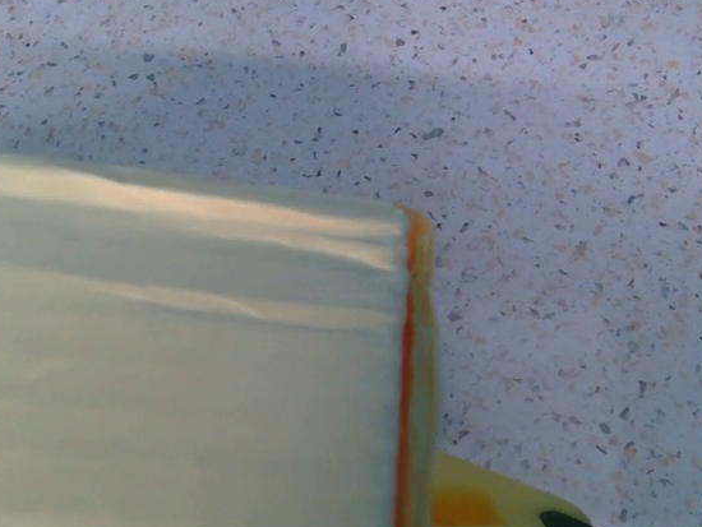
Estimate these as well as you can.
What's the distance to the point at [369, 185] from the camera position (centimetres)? Roughly 16.3 centimetres.
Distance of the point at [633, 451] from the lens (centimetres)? Looks like 13.4 centimetres.
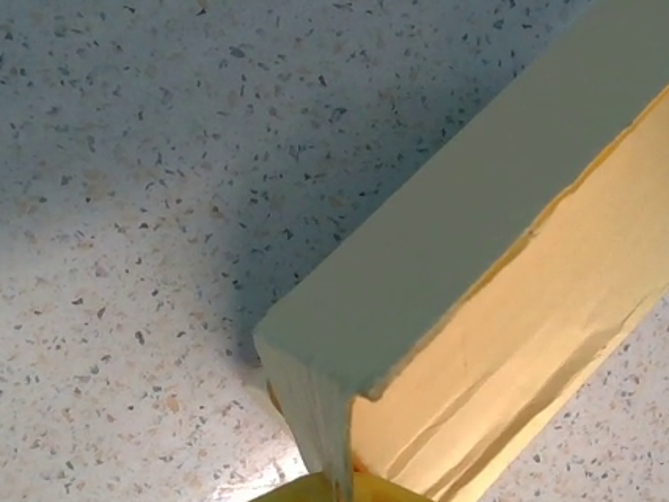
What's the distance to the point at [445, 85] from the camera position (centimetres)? Roughly 22.3 centimetres.
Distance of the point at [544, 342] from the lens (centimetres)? Looks like 18.7 centimetres.
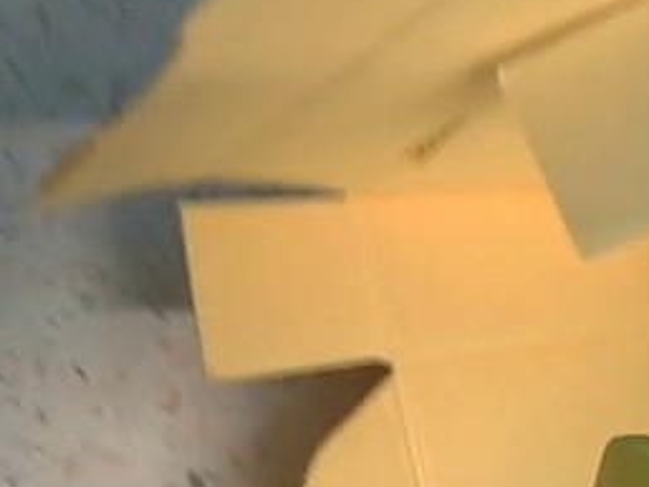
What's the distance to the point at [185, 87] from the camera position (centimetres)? Roughly 14.8 centimetres.
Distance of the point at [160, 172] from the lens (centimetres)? Looks like 18.9 centimetres.
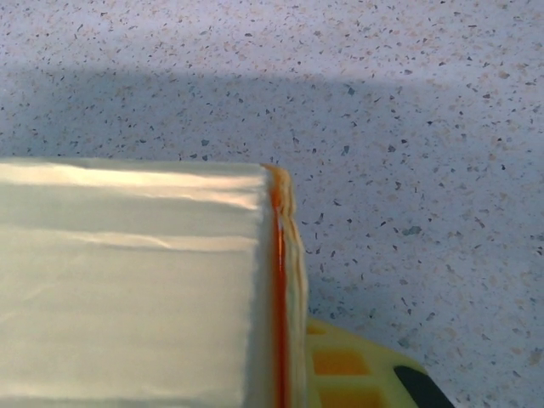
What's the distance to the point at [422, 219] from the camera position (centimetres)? Roughly 13.9 centimetres.
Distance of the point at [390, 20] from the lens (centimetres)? Looks like 17.1 centimetres.
